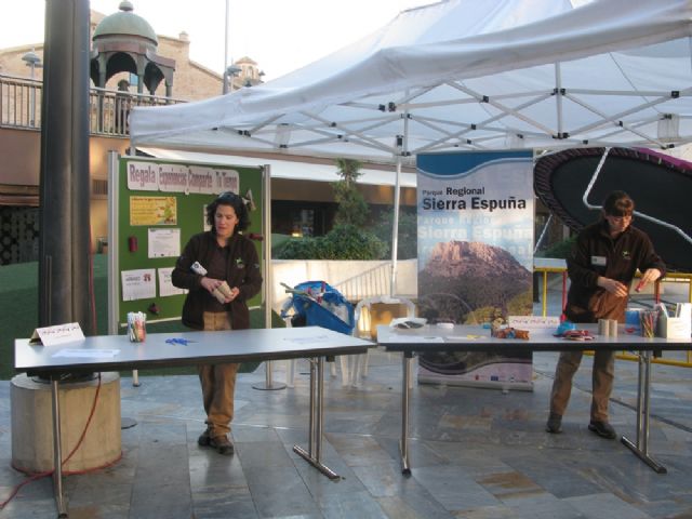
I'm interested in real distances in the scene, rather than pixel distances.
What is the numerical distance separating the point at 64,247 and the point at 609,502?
3379 mm

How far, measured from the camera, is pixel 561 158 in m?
6.64

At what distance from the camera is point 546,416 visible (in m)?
5.52

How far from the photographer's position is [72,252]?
4168 millimetres

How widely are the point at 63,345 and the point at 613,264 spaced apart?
3520 millimetres

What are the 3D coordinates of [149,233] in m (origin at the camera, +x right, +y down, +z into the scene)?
(-1.62, -0.22, 5.78)

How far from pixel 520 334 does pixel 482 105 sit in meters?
3.73

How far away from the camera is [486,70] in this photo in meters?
3.91

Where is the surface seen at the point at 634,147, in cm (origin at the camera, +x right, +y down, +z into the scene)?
(273, -106, 664)

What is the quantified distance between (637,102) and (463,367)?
3.04 metres

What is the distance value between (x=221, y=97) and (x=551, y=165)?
128 inches

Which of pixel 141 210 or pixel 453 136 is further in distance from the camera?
pixel 453 136

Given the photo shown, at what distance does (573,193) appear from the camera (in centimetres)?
707

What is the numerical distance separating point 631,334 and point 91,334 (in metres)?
3.42

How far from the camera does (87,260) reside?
4.27 meters

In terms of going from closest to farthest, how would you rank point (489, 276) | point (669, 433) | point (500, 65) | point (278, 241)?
point (500, 65), point (669, 433), point (489, 276), point (278, 241)

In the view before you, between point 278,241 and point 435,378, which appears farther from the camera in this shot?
point 278,241

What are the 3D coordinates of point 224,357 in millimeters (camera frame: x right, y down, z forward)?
(-612, 492, 3520)

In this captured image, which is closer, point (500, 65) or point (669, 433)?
point (500, 65)

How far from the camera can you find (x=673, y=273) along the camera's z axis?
731 centimetres

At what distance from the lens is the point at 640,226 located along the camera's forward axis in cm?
657

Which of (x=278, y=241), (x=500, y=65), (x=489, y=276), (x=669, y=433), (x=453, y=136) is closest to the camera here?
(x=500, y=65)

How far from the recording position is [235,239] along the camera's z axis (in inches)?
181
